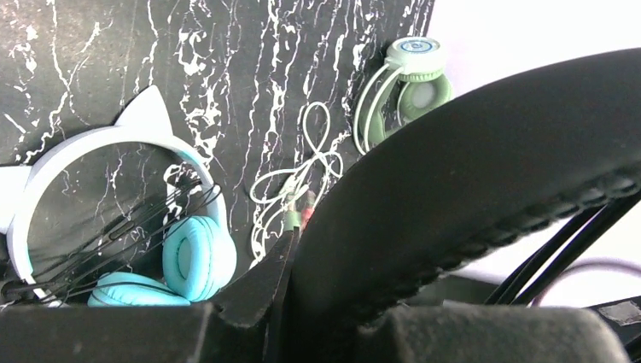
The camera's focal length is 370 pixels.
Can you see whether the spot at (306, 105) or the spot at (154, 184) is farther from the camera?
Looks like the spot at (306, 105).
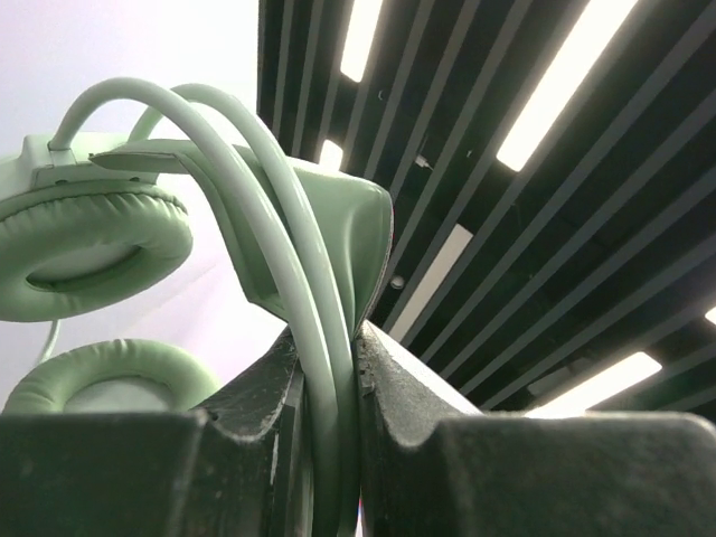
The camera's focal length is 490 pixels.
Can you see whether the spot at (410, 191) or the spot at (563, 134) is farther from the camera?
Looks like the spot at (410, 191).
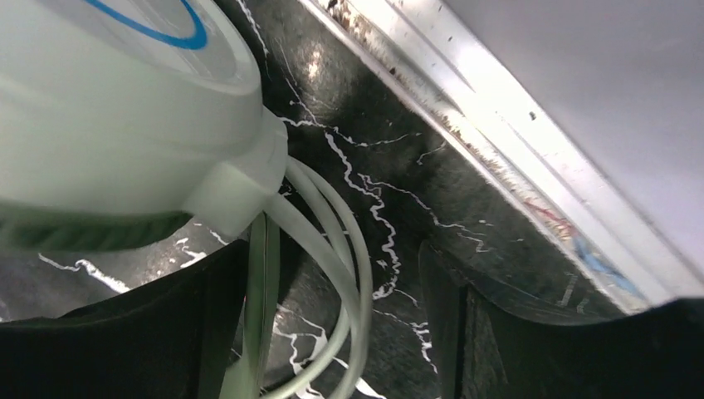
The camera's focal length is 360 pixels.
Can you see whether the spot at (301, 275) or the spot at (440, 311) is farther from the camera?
Looks like the spot at (301, 275).
